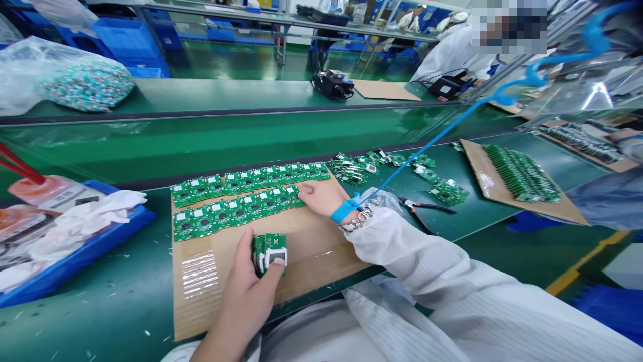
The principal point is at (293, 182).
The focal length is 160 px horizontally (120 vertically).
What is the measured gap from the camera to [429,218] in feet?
1.328

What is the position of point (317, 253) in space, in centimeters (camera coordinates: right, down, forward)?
(4.2, 16.5, 27.6)

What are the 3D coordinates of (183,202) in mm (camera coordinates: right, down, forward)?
(-215, 55, 309)

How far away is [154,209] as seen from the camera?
1.051 ft

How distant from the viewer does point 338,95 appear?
724mm

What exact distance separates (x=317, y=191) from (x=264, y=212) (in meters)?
0.118

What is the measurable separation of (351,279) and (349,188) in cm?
26.0

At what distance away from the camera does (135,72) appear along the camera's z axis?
102.8 centimetres

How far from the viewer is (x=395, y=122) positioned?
58.50 inches

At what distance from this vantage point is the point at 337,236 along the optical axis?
0.994 ft

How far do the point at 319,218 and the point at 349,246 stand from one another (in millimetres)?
85

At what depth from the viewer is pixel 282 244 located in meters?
0.225

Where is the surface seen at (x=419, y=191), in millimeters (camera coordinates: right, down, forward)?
(358, 37, 450)

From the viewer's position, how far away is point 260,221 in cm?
30.1

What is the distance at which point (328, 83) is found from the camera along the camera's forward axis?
73.4cm
